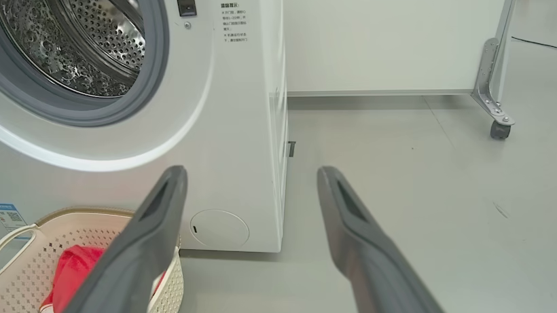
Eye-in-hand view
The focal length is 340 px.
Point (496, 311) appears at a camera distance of fifty-four centimetres.
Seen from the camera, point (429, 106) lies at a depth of one hundred fifteen centimetres.
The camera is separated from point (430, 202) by seventy-seven centimetres.
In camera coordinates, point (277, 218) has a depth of fifty-seven centimetres.
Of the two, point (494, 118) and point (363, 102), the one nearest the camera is point (494, 118).
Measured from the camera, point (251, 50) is forty-one centimetres away.
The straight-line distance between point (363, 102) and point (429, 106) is twenty-one centimetres.
